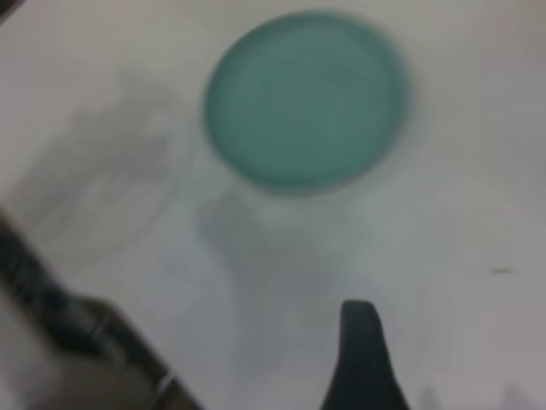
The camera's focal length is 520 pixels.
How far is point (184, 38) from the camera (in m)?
0.596
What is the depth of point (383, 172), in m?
0.456
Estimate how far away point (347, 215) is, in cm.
44.9
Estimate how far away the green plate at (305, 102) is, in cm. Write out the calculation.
Actual span ≈ 19.5 cm
Edges: (205, 107), (406, 93)
Apparent span = √((406 - 205)² + (107 - 93)²) = 201 px
Depth = focal length · actual span / apparent span = 520 · 19.5 / 201 = 50.4 cm
